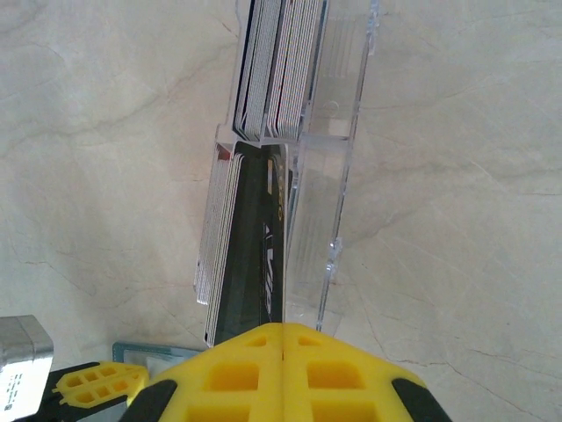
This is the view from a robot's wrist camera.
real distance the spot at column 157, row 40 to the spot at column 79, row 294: 0.226 m.
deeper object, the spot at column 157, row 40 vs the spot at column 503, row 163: The spot at column 157, row 40.
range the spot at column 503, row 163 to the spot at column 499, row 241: 0.045 m.
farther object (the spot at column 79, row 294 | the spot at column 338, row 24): The spot at column 79, row 294.
